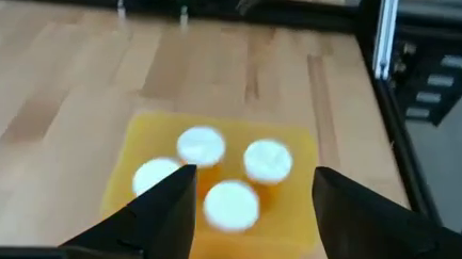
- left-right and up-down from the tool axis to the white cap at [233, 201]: 4 millimetres to the left and 105 millimetres down
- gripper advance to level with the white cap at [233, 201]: 154 millimetres
